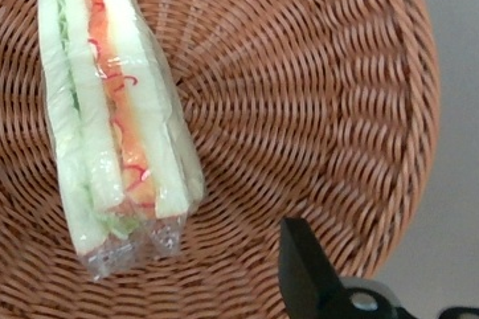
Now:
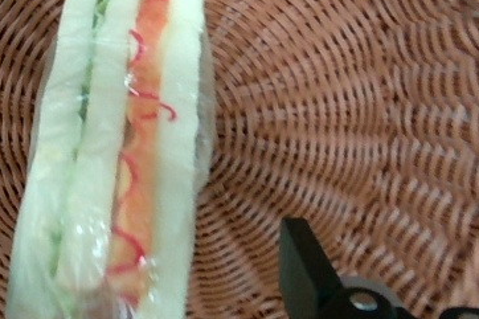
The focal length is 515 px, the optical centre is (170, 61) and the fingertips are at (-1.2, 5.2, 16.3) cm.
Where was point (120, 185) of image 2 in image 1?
[117, 139]
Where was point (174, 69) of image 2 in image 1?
[124, 50]
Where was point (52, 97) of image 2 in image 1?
[52, 104]
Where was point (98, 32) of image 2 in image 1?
[68, 50]
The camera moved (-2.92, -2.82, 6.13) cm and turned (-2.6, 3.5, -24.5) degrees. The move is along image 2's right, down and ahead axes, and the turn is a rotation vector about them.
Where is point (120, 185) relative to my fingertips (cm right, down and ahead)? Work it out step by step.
Match in image 1: (117, 139)
Lens distortion: small
With the camera's turn undone = (117, 139) rotated by (2.6, -3.5, 24.5) degrees = (63, 81)
Shift in y = 81 - 185 = -104 px
Pixels from centre = 81 - 61 = 20 px
Depth = (focal length * move down - pixels from centre * move ahead) / shift = (515 * (-2.82) - 20 * 6.13) / (-104) = (-1452.3 - 122.6) / (-104) = -1574.9 / (-104) = 15.1 cm
Right of the camera = (x - centre x) * depth / focal length = (120 - 170) * 15.1 / 515 = -1.5 cm
Down from the camera = (y - centre y) * depth / focal length = (185 - 61) * 15.1 / 515 = 3.6 cm
Offset = (right, down, depth) - fingertips = (-1.5, 3.6, 15.1) - (-1.2, 5.2, 16.3) = (-0.3, -1.6, -1.2) cm
Between the fingers? maybe
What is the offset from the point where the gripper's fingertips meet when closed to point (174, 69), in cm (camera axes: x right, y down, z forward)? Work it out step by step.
Match in image 1: (124, 50)
Lens distortion: small
With the camera's turn undone = (124, 50) rotated by (2.6, -3.5, 24.5) degrees = (107, 2)
Shift in x = 107 - 174 = -67 px
Pixels from centre = 107 - 170 = -63 px
Depth = (focal length * move right - pixels from centre * move ahead) / shift = (515 * (-2.92) - (-63) * 6.13) / (-67) = (-1503.8 - (-386.19)) / (-67) = -1117.61 / (-67) = 16.7 cm
Right of the camera = (x - centre x) * depth / focal length = (174 - 170) * 16.7 / 515 = 0.1 cm
Down from the camera = (y - centre y) * depth / focal length = (69 - 61) * 16.7 / 515 = 0.3 cm
Offset = (right, down, depth) - fingertips = (0.1, 0.3, 16.7) - (-1.2, 5.2, 16.3) = (1.3, -4.9, 0.4) cm
Between the fingers? no
